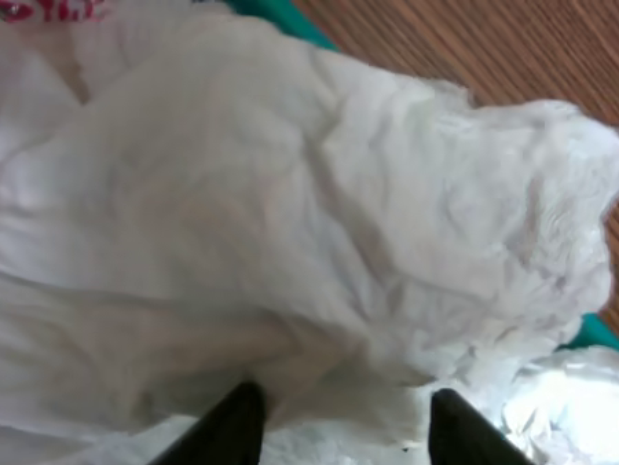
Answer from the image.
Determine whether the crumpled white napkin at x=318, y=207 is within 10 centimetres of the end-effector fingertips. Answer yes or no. yes
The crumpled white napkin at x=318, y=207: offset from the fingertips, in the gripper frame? 0.6 centimetres to the left, 3.7 centimetres up and 2.3 centimetres forward
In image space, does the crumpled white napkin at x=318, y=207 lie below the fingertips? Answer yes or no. no
